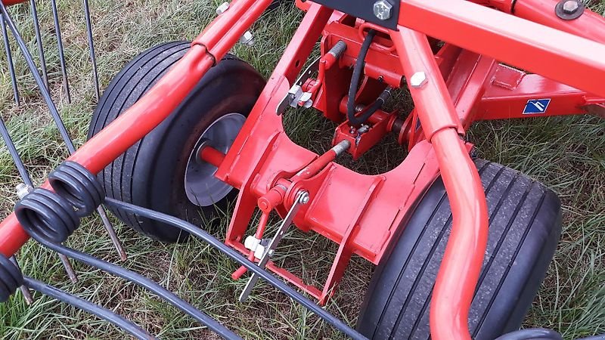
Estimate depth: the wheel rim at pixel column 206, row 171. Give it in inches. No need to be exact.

77 in.

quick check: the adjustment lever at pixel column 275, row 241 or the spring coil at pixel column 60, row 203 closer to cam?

The spring coil.

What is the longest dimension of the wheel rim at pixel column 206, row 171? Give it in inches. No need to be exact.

9 in.

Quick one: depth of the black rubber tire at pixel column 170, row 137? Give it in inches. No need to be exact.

68 in.

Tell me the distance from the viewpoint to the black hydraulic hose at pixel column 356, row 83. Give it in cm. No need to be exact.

172 cm.

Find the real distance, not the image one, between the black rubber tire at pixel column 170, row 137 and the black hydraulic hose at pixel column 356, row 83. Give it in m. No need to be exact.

0.41 m.

